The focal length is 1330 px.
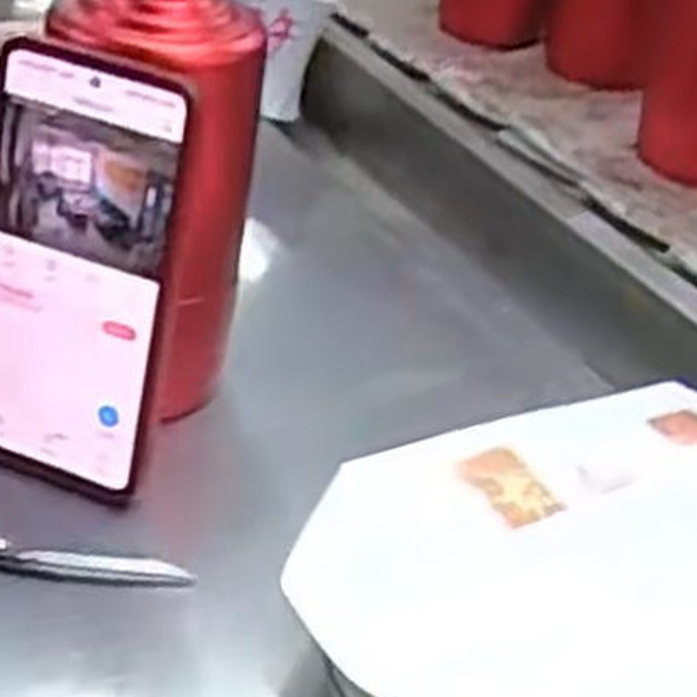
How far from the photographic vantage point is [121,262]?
49.4cm

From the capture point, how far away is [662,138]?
2.678 ft

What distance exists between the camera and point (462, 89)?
0.891 meters

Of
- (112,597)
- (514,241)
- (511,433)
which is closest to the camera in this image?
(112,597)

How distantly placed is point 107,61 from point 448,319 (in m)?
0.347

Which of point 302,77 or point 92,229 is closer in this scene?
point 92,229

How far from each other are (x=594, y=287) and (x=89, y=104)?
0.331 metres

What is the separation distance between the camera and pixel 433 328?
0.789 metres

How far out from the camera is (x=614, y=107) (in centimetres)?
89.2

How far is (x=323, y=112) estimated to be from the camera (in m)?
0.926

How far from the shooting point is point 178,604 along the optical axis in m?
0.475

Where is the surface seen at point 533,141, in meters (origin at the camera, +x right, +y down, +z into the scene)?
(0.113, -0.127, 0.819)

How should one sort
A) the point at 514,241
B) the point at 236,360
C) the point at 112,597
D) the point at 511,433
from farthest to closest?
the point at 236,360, the point at 514,241, the point at 511,433, the point at 112,597

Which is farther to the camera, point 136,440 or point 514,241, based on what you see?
point 514,241

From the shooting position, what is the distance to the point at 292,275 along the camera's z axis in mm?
837

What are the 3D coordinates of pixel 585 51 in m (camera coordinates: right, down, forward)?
(0.164, -0.204, 0.922)

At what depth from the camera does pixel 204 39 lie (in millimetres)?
508

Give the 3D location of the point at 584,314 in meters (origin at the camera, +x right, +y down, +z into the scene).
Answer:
(0.128, -0.018, 0.723)

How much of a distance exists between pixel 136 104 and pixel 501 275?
1.090 feet

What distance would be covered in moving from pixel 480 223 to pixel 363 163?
0.180 m

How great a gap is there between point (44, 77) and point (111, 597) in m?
0.191

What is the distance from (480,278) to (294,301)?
0.126 metres
